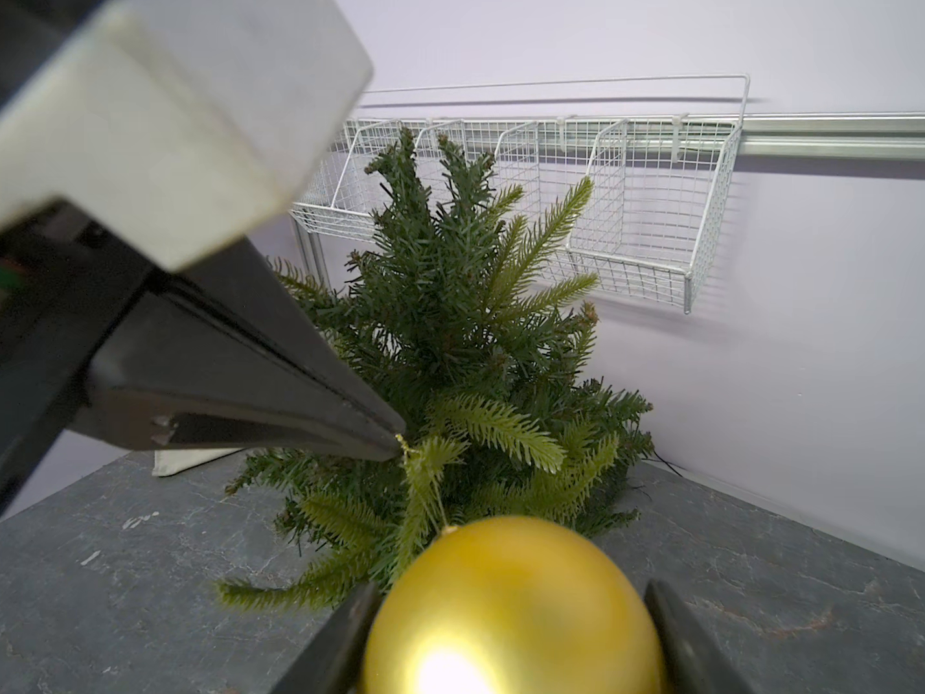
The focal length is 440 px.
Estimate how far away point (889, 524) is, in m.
0.483
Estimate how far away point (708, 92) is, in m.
0.415
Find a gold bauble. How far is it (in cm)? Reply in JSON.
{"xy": [517, 668], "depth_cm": 6.8}
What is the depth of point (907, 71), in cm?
33.7
